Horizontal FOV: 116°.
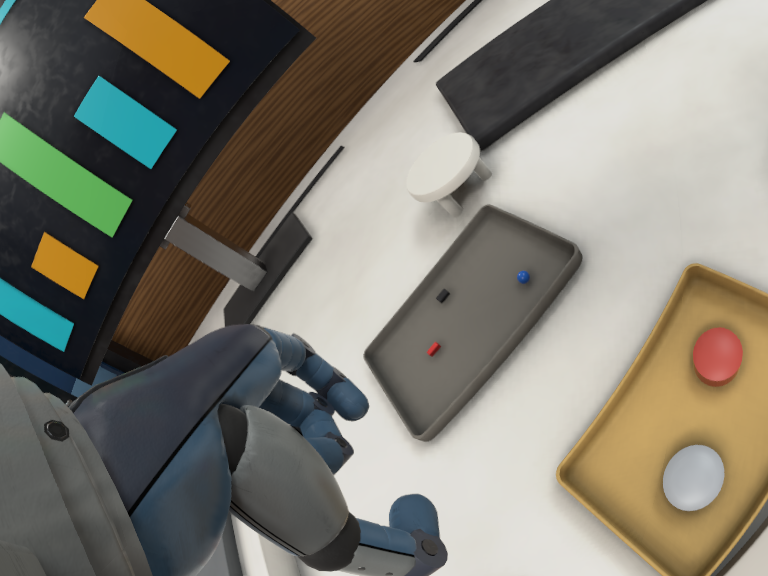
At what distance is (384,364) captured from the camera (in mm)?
412

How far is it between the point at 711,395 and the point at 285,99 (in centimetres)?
153.4

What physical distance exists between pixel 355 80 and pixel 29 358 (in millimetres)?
1864

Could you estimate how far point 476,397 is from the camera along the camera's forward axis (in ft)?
1.029

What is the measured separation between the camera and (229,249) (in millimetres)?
725

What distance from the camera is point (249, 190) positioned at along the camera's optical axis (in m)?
1.439

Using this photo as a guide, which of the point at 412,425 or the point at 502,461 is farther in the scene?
the point at 412,425

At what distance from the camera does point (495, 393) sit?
0.992 ft

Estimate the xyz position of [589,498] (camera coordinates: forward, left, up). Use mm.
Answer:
(200, -136, -140)

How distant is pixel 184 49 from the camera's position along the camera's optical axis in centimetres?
51.2

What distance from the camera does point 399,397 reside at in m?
0.371

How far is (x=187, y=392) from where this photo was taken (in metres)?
0.067

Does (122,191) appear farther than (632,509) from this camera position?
Yes

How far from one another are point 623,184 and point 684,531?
0.961 feet

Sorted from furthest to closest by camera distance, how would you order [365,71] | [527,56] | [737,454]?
[365,71]
[527,56]
[737,454]

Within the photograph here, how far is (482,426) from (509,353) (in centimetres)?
6.5

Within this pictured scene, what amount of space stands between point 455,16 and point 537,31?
1.745 feet

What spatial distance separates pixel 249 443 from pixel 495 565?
10.02 inches

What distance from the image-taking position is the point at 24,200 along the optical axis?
486 millimetres

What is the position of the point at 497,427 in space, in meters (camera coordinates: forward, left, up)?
(0.285, -0.092, -0.113)

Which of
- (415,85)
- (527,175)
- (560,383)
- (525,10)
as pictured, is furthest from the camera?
(415,85)

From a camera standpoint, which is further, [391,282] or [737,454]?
[391,282]

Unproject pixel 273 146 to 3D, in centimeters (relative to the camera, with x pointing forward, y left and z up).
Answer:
(140.0, 44.0, 56.4)
